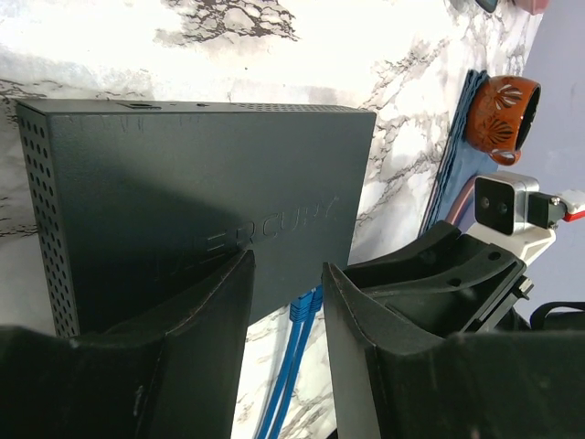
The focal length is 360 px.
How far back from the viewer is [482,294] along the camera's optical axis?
0.232 meters

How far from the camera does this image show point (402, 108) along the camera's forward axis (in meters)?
0.276

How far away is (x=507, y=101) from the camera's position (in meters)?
0.354

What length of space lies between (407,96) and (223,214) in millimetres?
205

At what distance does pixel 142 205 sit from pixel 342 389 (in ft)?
0.254

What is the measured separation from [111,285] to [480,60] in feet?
1.392

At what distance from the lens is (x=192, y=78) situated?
0.436 feet

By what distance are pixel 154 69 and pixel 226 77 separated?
0.032 metres

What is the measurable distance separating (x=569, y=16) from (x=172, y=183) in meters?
0.710

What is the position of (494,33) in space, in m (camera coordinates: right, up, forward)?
(0.221, 0.210, 0.390)

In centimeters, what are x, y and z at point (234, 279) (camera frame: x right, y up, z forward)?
(-1.9, -1.8, 11.5)

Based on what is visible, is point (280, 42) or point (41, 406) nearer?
point (41, 406)

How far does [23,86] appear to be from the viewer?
0.313 feet

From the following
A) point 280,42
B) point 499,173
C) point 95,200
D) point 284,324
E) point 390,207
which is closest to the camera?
point 95,200

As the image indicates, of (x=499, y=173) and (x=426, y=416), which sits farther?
(x=499, y=173)

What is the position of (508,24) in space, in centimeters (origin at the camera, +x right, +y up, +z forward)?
(25.3, 23.6, 41.9)

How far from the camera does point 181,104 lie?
0.403 ft

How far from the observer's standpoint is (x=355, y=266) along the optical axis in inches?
10.26

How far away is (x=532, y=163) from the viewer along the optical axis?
606 mm

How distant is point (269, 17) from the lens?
15.0cm

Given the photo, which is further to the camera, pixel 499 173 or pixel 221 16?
pixel 499 173

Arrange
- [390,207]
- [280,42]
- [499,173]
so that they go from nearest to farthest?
[280,42], [499,173], [390,207]

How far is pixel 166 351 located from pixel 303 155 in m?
0.112
